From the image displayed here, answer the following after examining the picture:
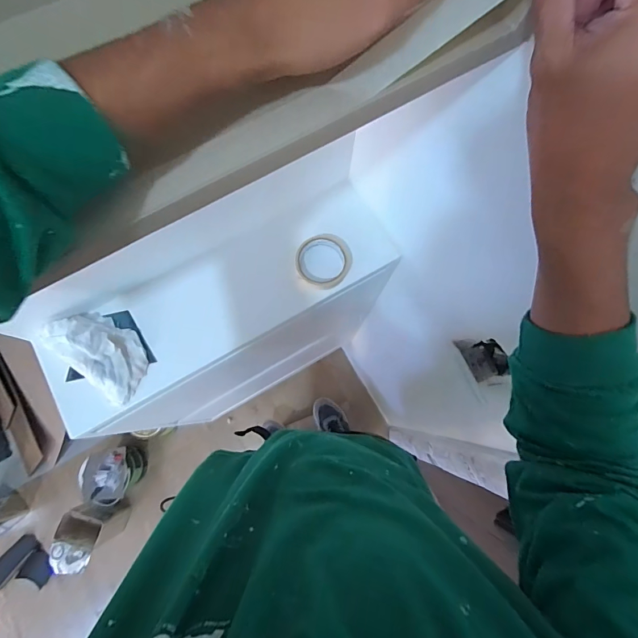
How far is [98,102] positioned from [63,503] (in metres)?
1.93

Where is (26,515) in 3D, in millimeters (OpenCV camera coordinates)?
(-1196, 805, 1531)

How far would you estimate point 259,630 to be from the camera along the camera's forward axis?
0.719ft

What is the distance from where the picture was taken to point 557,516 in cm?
27.3

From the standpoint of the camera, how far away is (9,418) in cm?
156.0

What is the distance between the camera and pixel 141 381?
2.006ft

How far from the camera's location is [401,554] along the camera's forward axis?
0.27 m

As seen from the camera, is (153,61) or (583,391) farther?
(583,391)

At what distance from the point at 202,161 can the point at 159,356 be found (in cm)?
46.6

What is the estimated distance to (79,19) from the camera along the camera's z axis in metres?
0.26

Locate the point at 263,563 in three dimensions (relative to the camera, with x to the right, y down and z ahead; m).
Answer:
(-0.039, 0.173, 0.270)

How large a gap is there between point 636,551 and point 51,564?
1709mm

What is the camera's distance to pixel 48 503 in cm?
154.9

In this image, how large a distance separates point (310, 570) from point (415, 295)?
1.752 feet

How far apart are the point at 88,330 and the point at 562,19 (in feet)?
2.13

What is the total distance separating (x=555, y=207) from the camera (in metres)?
0.23

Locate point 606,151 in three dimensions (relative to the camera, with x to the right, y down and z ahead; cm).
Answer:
(15.4, -9.0, 20.5)

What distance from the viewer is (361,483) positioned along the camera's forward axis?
40.1cm

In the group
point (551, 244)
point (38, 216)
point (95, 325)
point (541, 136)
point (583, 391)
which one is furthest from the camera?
point (95, 325)

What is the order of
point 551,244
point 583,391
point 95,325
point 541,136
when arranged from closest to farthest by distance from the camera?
point 541,136 → point 551,244 → point 583,391 → point 95,325

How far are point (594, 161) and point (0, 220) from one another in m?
0.29

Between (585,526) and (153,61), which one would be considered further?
(585,526)

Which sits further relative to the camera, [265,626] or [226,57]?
[265,626]
